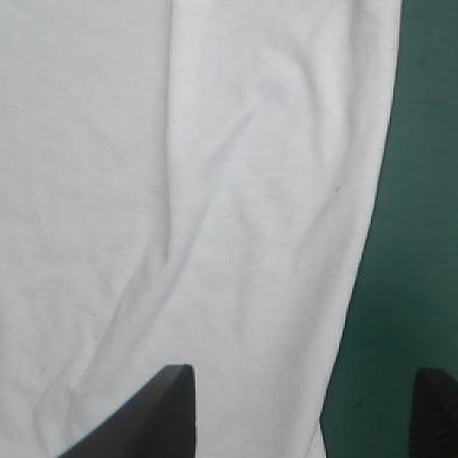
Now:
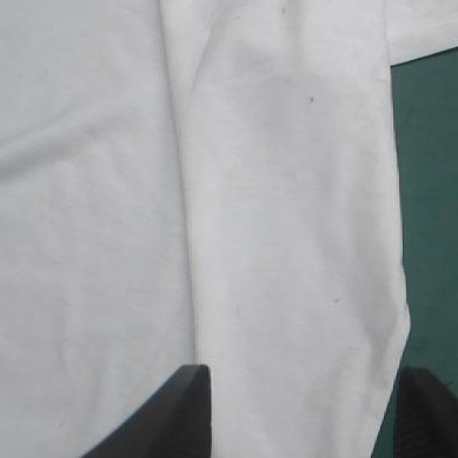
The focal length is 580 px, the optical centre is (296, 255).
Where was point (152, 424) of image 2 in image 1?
on the gripper
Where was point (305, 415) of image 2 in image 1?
[260, 406]
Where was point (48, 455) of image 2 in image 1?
out of view
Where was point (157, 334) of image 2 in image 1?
[110, 336]
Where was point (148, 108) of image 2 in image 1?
[77, 102]
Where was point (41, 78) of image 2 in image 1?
out of view
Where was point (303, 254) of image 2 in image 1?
[244, 246]
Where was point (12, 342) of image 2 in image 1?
out of view
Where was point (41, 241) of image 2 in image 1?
out of view
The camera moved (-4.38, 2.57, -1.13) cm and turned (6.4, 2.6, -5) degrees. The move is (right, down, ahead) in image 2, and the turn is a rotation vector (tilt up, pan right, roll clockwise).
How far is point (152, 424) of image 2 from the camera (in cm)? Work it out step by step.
Match in image 1: it moves with the camera, so can't triangulate
Depth by eye ~ 9.2 cm
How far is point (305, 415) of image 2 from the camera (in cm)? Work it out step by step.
Match in image 1: (260, 406)
Lens distortion: small
Without the rotation = (260, 406) rotated by (-6.4, -2.6, 5) degrees = (215, 473)
Parallax in x = 215 - 305 = -90 px
Pixels from centre = 215 - 296 = -81 px
Depth = (focal length * move right - pixels from centre * move ahead) / parallax = (580 * (-4.38) - (-81) * (-1.13)) / (-90) = (-2540.4 - 91.53) / (-90) = -2631.93 / (-90) = 29.2 cm
